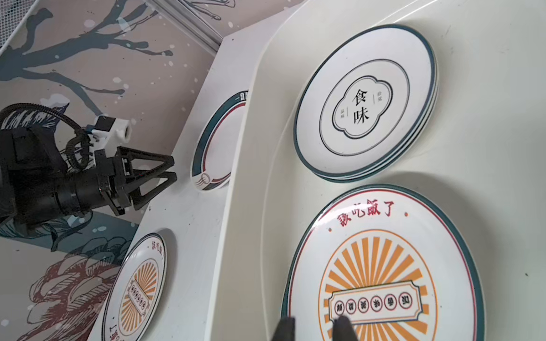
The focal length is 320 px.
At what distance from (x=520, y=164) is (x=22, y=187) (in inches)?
23.14

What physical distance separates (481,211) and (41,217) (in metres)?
0.55

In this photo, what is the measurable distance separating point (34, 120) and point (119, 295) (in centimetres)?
34.7

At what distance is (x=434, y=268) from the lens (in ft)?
0.75

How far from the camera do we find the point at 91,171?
0.51m

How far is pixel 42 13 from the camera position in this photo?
64.7 centimetres

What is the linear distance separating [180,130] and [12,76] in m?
0.31

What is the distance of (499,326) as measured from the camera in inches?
7.92

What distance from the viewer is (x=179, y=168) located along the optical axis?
2.225 feet

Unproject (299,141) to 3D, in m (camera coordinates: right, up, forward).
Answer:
(0.035, 0.034, 0.383)

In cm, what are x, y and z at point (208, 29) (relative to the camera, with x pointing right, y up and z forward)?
(-15.8, 33.7, 81.3)

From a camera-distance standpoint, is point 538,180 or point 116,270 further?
point 116,270

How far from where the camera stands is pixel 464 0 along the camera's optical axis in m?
0.31

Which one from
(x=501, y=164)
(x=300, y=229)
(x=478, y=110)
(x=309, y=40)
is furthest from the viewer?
(x=309, y=40)

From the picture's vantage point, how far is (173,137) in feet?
2.67

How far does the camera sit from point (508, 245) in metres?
0.21

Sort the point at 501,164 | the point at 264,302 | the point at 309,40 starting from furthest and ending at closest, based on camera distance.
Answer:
the point at 309,40 > the point at 264,302 > the point at 501,164

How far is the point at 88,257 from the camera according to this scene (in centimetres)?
72.4

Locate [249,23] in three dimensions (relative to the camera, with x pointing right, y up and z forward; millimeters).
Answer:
(-49, 322, 735)

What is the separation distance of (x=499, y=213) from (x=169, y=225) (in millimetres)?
531

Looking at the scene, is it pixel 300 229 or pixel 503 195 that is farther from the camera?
pixel 300 229

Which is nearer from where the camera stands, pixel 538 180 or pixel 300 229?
pixel 538 180

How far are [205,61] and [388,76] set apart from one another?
62.4 centimetres
